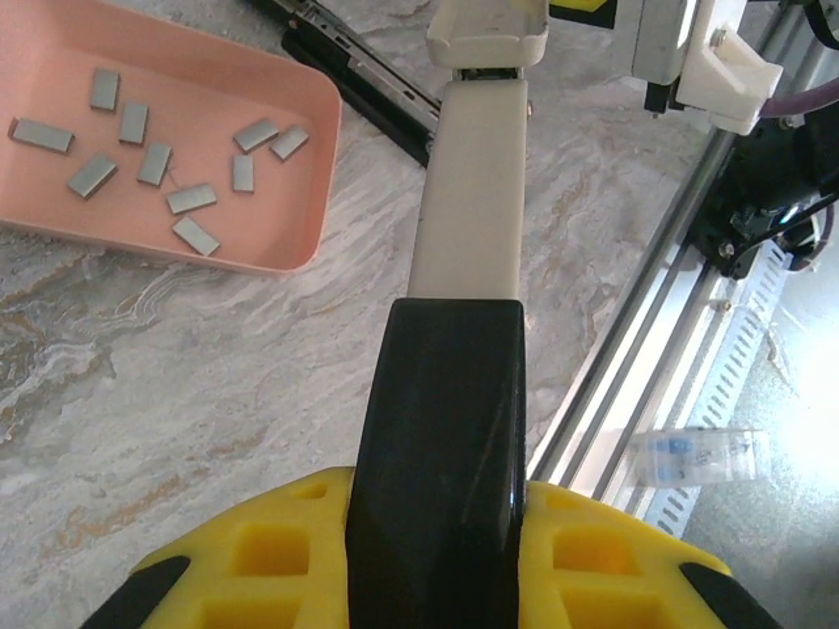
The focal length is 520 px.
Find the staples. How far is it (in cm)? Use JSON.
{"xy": [155, 163], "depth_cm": 30.6}
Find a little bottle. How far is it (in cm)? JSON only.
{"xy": [695, 456], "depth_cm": 40.7}
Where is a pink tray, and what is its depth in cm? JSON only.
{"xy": [308, 210], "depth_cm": 33.7}
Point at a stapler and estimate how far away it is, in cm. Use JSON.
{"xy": [469, 197], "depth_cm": 11.3}
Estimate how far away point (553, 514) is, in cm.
7.4
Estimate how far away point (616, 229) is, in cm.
43.5
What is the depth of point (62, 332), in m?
0.282
